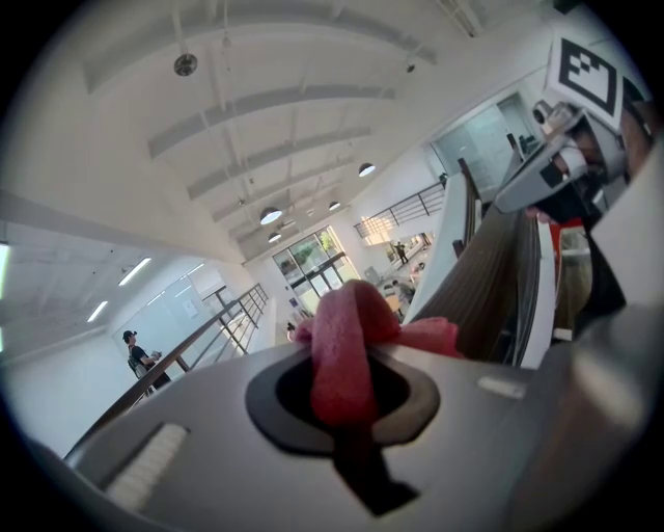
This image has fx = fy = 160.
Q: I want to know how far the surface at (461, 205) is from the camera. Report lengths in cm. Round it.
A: Around 274 cm.
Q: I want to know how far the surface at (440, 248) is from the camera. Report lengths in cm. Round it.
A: Around 241 cm.
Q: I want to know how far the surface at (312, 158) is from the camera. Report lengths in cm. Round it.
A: Around 449 cm.
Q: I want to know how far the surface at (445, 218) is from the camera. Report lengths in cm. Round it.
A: Around 255 cm.
